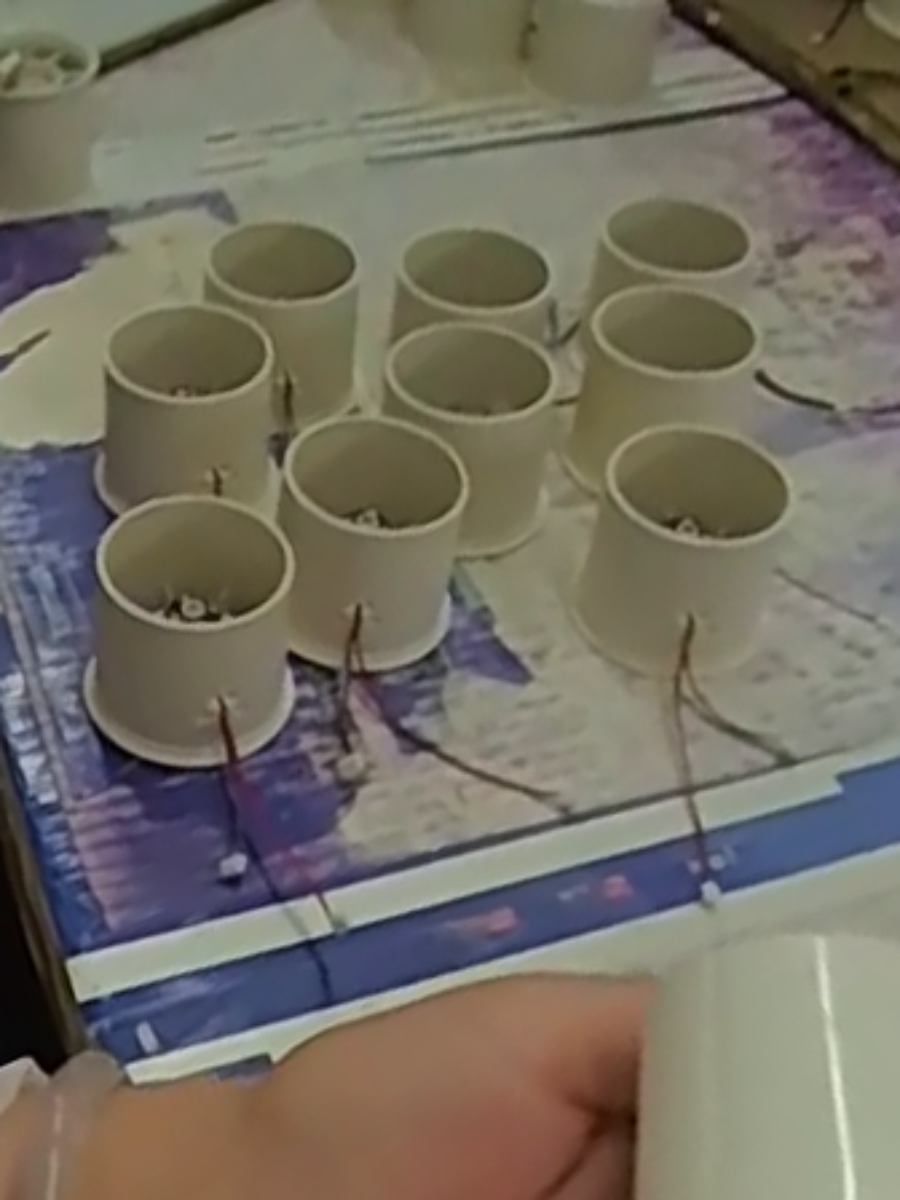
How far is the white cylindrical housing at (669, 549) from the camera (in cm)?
47.0
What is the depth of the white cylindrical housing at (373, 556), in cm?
47.2
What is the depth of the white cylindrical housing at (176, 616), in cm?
44.8
